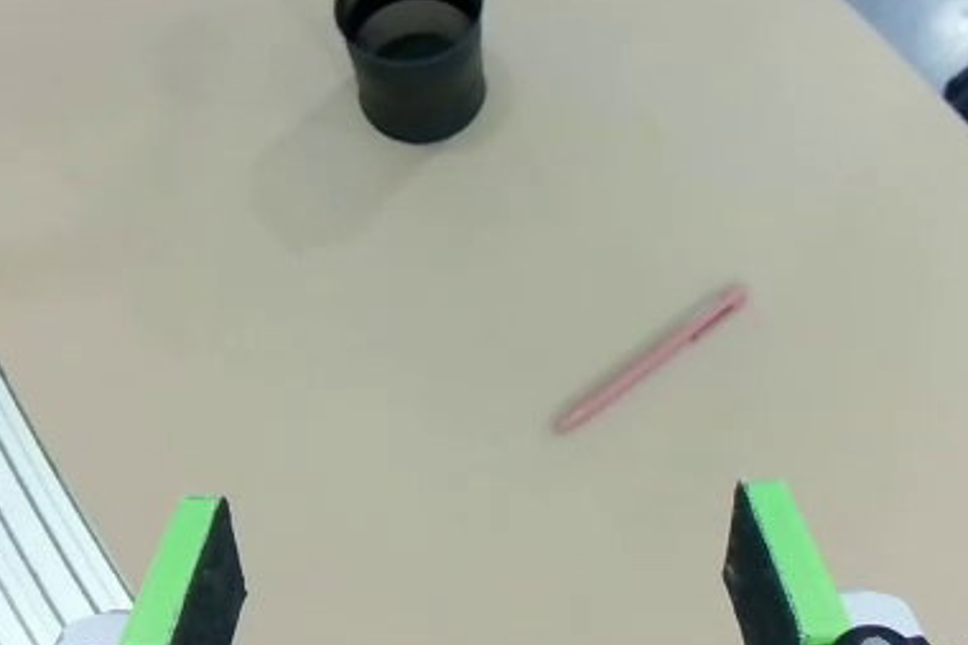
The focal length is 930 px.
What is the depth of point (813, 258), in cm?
54.5
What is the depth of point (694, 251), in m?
0.549
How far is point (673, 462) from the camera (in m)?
0.508
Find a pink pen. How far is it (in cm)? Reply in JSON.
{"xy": [732, 297], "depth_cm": 53.4}
